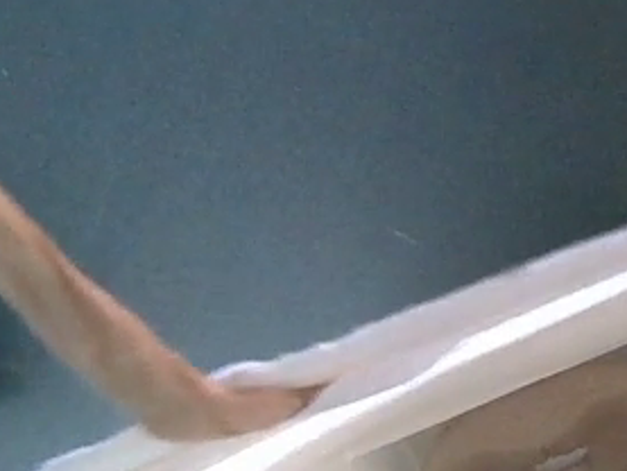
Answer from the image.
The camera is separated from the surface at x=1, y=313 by 37 centimetres.
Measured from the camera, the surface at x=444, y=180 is 32 centimetres away.
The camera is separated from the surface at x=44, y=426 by 36 centimetres.
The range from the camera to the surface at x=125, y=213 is 35 centimetres.
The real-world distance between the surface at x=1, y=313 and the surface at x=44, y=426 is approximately 5 centimetres.
